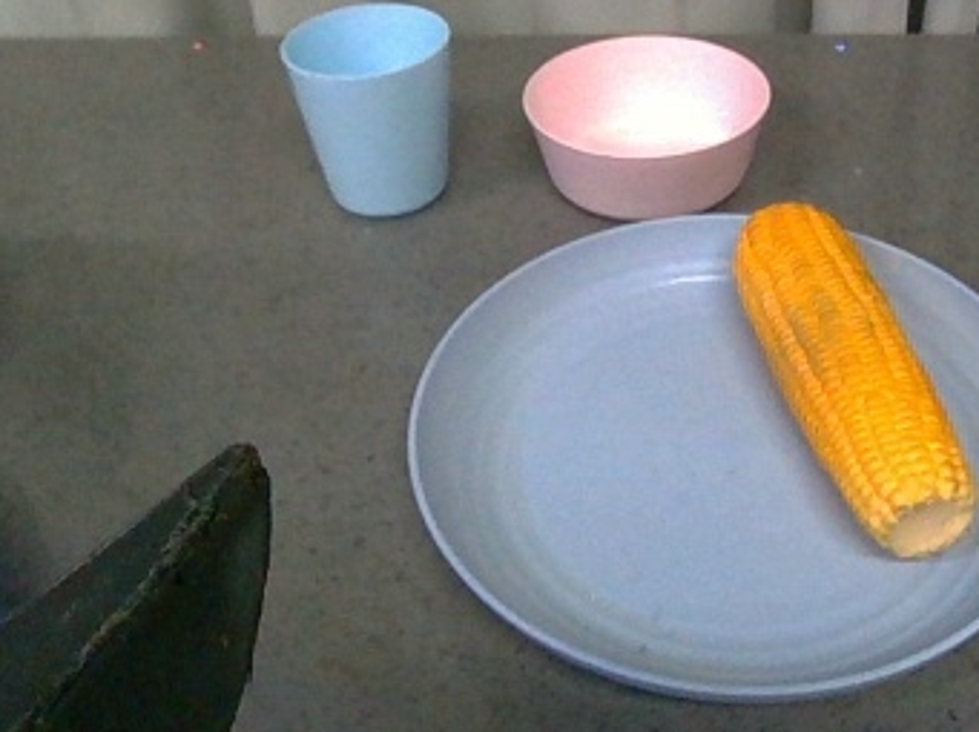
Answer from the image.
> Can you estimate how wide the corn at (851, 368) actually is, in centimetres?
Around 4.9 cm across.
